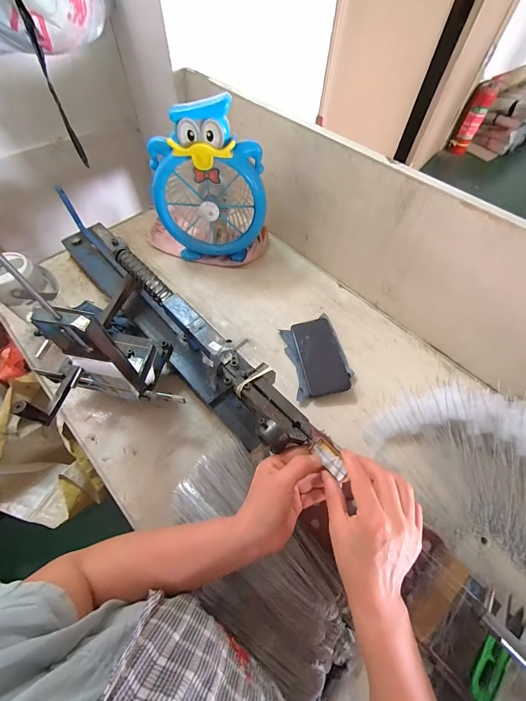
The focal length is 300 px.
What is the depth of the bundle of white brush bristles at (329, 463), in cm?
35.6
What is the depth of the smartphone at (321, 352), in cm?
58.6
